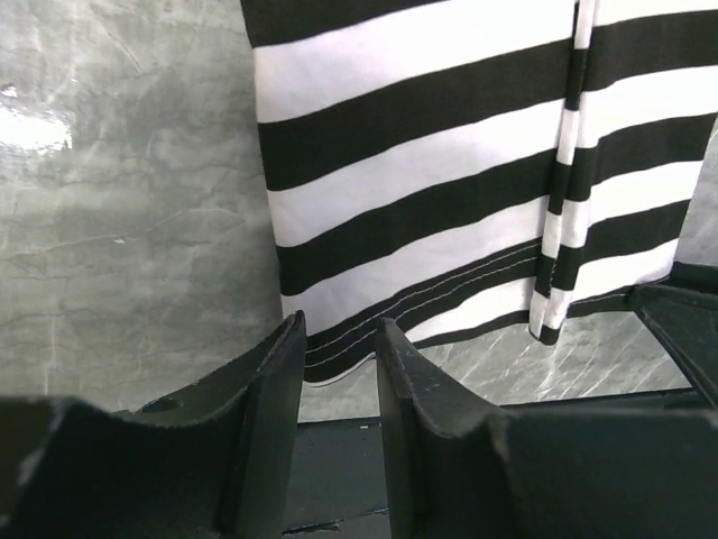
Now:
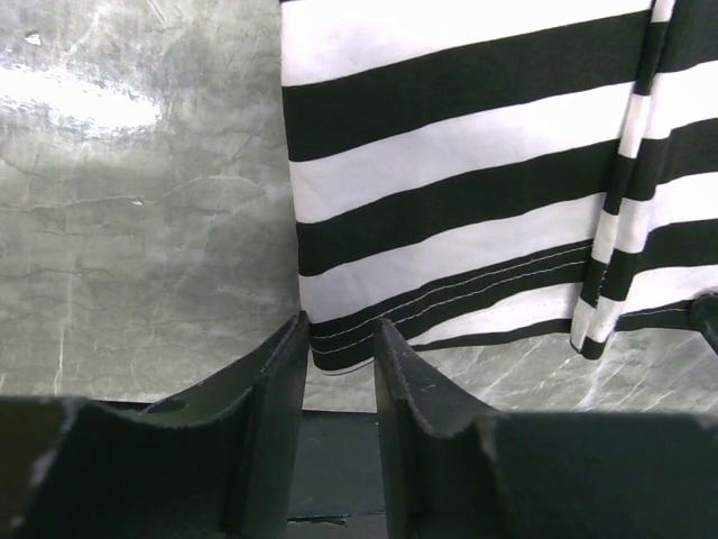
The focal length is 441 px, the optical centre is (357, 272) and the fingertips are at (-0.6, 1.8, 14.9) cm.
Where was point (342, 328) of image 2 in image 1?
[325, 341]
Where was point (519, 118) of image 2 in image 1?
[471, 135]
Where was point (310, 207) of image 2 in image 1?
[290, 231]
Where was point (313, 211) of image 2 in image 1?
[293, 235]
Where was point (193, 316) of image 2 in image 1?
[180, 345]
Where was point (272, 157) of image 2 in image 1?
[249, 187]
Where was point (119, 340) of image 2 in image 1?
[106, 377]
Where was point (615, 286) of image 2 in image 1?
[564, 278]
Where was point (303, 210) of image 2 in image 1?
[283, 235]
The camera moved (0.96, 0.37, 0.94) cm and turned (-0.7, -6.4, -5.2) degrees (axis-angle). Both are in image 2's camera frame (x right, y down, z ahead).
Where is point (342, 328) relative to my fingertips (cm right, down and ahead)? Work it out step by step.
Same point in image 1: (325, 341)
Lens distortion: small
Without the rotation = (325, 341) rotated by (0.7, 6.4, 5.2) degrees = (368, 334)
Disparity in x = 368 - 342 = 26 px
Pixels from centre = 368 - 357 = 11 px
Depth = (focal length * move right - pixels from centre * move ahead) / disparity = (441 * 0.96 - 11 * 0.94) / 26 = (423.36 - 10.34) / 26 = 413.02 / 26 = 15.9 cm
Right of the camera = (x - centre x) * depth / focal length = (342 - 357) * 15.9 / 441 = -0.5 cm
Down from the camera = (y - centre y) * depth / focal length = (328 - 272) * 15.9 / 441 = 2.0 cm
Offset = (right, down, depth) - fingertips = (-0.5, 2.0, 15.9) - (-0.6, 1.8, 14.9) = (0.1, 0.2, 1.0) cm
Is that point where the fingertips would close? yes
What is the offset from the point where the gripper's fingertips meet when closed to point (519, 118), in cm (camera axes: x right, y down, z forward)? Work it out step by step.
Same point in image 1: (471, 135)
Lens distortion: small
Without the rotation = (471, 135) rotated by (0.7, 6.4, 5.2) degrees = (539, 137)
Disparity in x = 539 - 519 = 20 px
Pixels from centre = 539 - 357 = 182 px
Depth = (focal length * move right - pixels from centre * move ahead) / disparity = (441 * 0.96 - 182 * 0.94) / 20 = (423.36 - 171.08) / 20 = 252.28 / 20 = 12.6 cm
Right of the camera = (x - centre x) * depth / focal length = (519 - 357) * 12.6 / 441 = 4.6 cm
Down from the camera = (y - centre y) * depth / focal length = (118 - 272) * 12.6 / 441 = -4.4 cm
Offset = (right, down, depth) - fingertips = (4.6, -4.4, 12.6) - (-0.6, 1.8, 14.9) = (5.2, -6.2, -2.3) cm
Is that point where the fingertips would close? no
